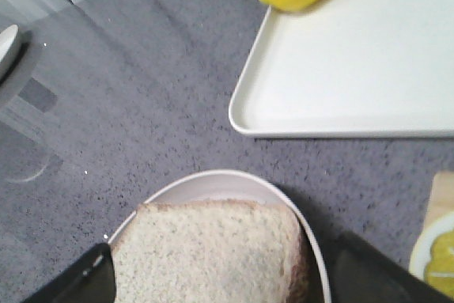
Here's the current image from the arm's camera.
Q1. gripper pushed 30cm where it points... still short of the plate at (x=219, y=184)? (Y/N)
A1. N.

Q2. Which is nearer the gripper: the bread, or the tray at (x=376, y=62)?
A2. bread

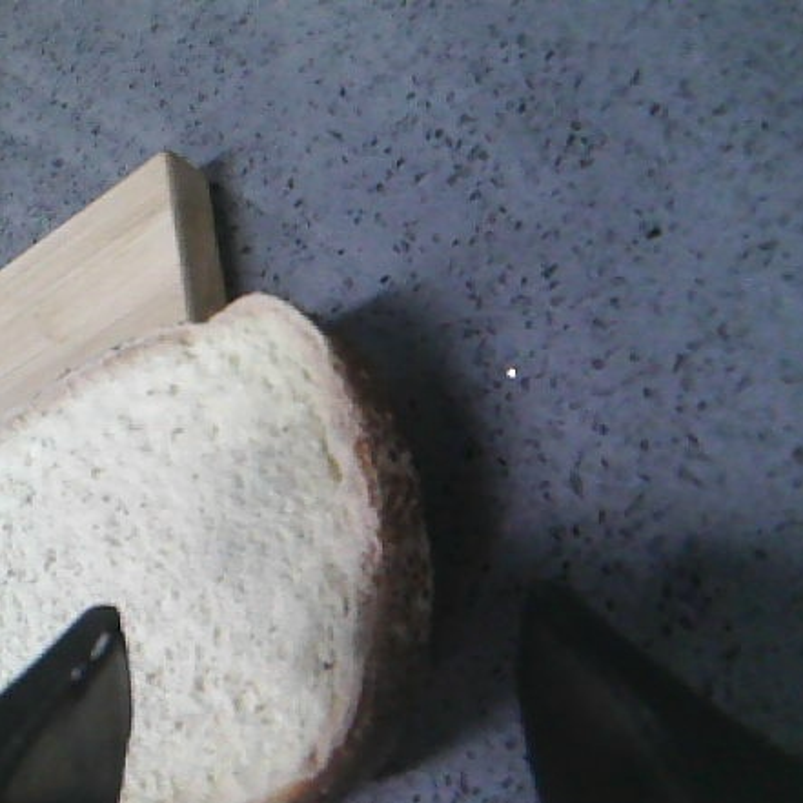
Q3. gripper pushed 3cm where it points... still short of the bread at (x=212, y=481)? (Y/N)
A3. Y.

